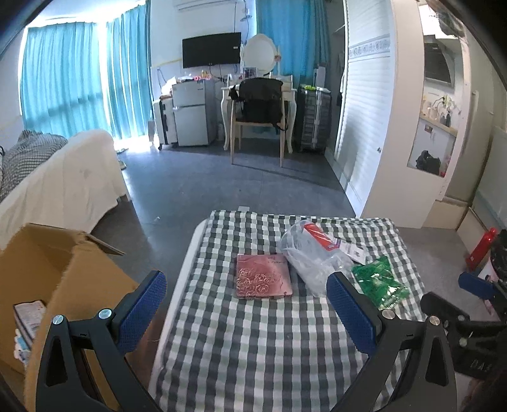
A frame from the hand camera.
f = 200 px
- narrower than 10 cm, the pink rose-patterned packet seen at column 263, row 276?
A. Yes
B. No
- A
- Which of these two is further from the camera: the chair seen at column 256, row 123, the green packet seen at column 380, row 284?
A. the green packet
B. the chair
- B
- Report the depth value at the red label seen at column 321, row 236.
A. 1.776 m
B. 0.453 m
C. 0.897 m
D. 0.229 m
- D
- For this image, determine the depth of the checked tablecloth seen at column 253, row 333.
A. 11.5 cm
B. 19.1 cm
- B
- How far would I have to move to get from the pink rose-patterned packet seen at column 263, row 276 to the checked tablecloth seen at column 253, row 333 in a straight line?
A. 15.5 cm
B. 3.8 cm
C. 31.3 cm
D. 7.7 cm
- D
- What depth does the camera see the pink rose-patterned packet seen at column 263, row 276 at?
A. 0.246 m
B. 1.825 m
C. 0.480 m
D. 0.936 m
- A
